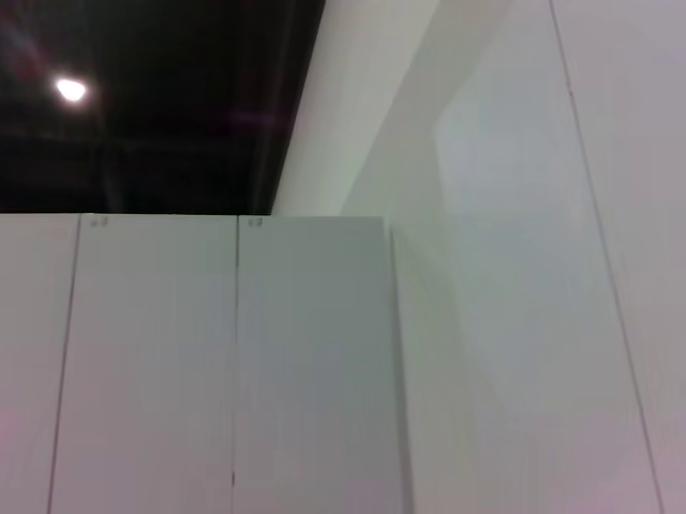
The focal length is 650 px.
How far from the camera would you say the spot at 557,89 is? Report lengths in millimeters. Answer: 798 millimeters.
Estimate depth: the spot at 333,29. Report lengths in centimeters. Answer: 225.8 centimeters.
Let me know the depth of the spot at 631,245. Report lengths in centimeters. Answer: 65.2 centimeters.
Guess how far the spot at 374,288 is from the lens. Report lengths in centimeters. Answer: 142.4 centimeters.
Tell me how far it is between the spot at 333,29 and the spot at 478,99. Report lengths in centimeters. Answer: 137.1 centimeters.
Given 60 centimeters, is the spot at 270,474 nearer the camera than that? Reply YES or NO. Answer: NO.
